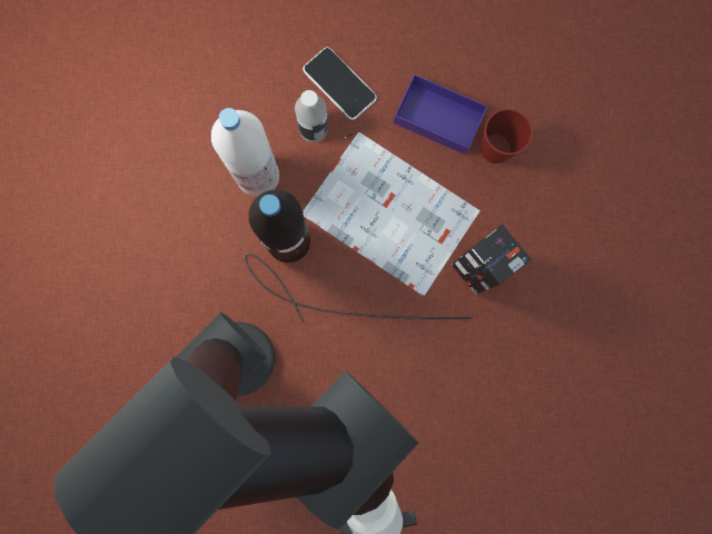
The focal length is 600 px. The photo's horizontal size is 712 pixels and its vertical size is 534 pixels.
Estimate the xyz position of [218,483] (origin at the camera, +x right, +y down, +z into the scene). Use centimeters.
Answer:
(-9.8, 15.5, 43.2)

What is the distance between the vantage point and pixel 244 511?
1140 millimetres

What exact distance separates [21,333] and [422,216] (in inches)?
32.35

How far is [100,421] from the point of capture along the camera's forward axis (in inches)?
45.59

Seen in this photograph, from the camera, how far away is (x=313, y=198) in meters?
1.225

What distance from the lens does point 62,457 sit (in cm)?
114.8

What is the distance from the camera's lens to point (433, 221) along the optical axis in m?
1.222

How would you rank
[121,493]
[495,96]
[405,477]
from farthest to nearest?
[495,96] > [405,477] > [121,493]

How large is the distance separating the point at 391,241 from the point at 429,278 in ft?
0.352

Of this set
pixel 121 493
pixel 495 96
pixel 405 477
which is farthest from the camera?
pixel 495 96

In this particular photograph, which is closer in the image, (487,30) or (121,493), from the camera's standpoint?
(121,493)

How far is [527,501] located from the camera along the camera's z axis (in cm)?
115.2

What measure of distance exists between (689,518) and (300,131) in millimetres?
1063

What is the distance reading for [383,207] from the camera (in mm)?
1225

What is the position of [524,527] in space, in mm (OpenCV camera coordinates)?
(320, 495, 1145)

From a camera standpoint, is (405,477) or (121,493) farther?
(405,477)

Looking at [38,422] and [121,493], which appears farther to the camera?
[38,422]

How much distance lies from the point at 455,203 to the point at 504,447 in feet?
1.610

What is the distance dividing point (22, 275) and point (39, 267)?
0.116 feet

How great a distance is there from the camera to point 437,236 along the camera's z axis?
1.219 meters

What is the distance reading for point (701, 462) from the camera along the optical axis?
1.168 meters

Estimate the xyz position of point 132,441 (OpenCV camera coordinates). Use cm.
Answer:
(-15.6, 12.2, 42.2)

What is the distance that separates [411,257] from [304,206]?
23.9 cm
